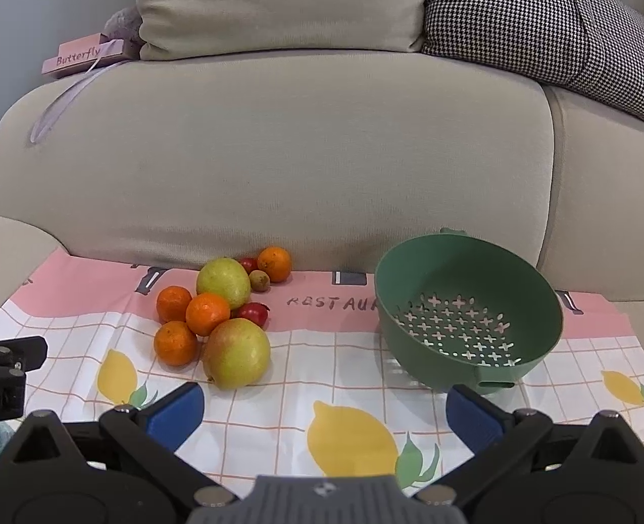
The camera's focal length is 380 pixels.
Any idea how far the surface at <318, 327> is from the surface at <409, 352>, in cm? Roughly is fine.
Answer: ~12cm
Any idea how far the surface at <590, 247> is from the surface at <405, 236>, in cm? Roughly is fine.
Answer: ~29cm
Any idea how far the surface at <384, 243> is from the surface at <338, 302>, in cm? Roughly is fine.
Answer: ~11cm
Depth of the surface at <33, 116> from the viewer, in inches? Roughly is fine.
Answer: ~18in
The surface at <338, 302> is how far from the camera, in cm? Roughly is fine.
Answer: ~44cm
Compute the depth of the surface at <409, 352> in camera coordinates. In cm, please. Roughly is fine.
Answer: ~31cm
